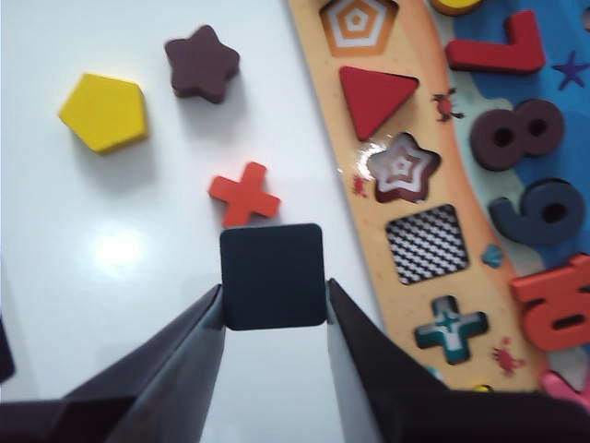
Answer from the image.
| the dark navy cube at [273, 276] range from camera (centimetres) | 11.4 |
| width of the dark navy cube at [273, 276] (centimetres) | 2.8 |
